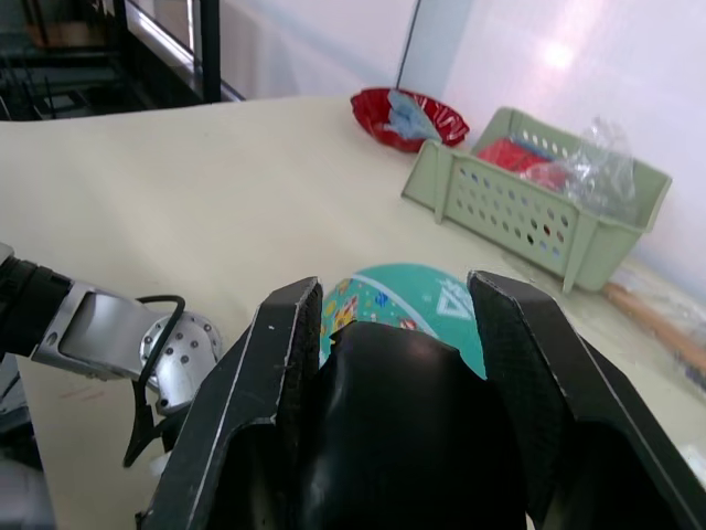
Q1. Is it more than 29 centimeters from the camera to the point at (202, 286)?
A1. Yes

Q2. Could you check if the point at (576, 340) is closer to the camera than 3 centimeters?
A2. No

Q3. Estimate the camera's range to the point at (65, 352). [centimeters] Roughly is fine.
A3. 29

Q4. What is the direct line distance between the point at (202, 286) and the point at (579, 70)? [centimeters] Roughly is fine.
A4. 72

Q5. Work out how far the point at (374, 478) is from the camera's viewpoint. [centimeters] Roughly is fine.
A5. 6

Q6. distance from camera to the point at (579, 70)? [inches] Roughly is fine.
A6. 29

